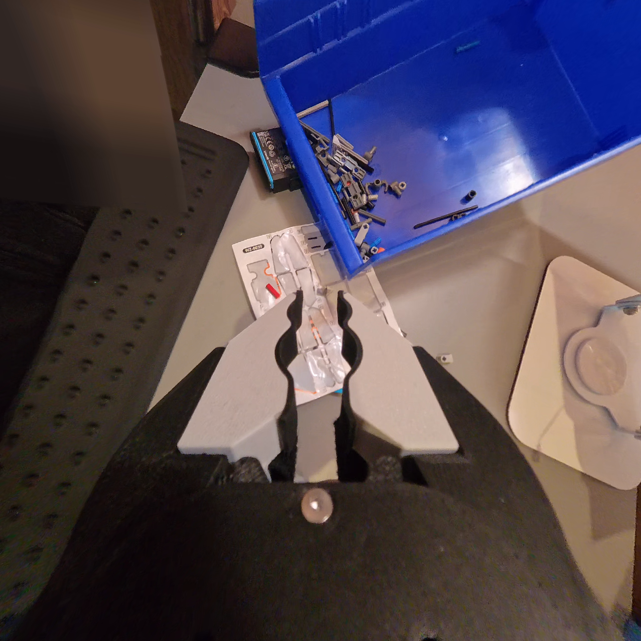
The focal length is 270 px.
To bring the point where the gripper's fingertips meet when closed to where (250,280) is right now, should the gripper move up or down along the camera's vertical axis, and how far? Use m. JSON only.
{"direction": "up", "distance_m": 0.024}

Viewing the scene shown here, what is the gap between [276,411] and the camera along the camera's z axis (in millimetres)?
71

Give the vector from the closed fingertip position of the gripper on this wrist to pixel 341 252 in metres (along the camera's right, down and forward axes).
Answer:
(0.017, -0.043, 0.078)

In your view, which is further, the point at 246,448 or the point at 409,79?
the point at 409,79

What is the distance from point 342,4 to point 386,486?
0.327 meters

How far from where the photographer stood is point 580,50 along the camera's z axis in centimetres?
24.9

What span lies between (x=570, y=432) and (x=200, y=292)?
0.405 metres

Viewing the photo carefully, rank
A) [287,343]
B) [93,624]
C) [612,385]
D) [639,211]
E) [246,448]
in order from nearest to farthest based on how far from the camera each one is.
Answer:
[93,624] < [246,448] < [287,343] < [612,385] < [639,211]

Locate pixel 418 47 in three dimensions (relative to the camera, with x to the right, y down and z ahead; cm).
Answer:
(10.0, -27.8, 27.4)

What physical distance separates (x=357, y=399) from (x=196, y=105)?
1.165 ft

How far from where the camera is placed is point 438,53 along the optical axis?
11.00 inches

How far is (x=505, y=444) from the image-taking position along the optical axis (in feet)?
0.211

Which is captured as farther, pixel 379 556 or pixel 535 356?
pixel 535 356

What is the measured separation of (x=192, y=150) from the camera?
25.7 cm

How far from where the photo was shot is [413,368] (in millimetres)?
85

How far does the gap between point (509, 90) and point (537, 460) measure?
1.242 ft

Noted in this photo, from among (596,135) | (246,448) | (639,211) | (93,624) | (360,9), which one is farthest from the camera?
(639,211)

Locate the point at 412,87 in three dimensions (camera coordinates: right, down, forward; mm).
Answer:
(96, -243, 281)

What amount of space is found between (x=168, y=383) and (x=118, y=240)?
13.1cm

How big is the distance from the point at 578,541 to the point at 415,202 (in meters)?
0.377

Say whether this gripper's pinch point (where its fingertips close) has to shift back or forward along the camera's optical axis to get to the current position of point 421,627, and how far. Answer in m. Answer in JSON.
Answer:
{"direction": "back", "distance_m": 0.115}

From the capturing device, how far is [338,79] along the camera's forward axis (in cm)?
27.1

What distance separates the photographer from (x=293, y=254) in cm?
27.3

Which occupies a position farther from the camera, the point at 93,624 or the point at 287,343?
the point at 287,343

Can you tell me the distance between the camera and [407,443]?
6.4 centimetres

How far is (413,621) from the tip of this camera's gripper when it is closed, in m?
0.129

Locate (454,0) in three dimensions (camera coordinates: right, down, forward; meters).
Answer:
(0.122, -0.292, 0.246)
